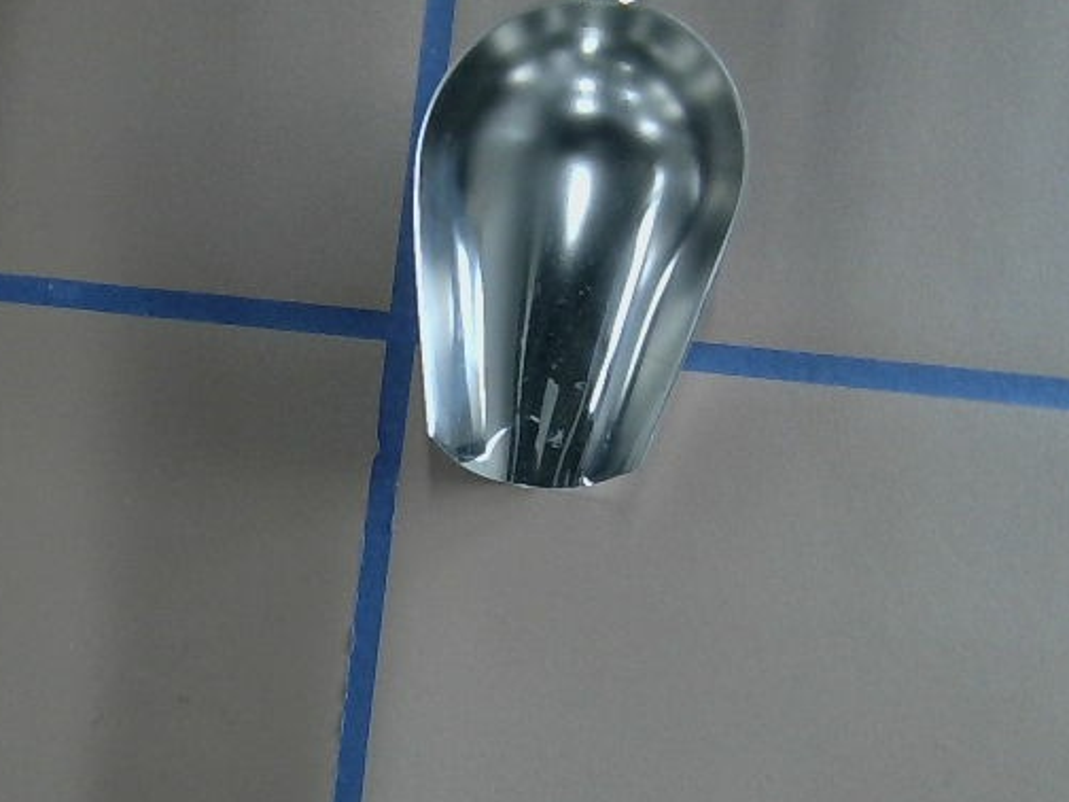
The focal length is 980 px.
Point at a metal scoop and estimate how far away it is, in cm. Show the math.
Pixel: (580, 242)
Opposite edges: (412, 232), (728, 232)
Apparent size = 728 - 412 = 316 px
Physical size ~ 9.5 cm
Depth = focal length * physical size / apparent size = 980 * 9.5 / 316 = 29.5 cm
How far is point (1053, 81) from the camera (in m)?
0.318
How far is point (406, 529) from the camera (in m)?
0.342
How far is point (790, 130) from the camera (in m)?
0.326
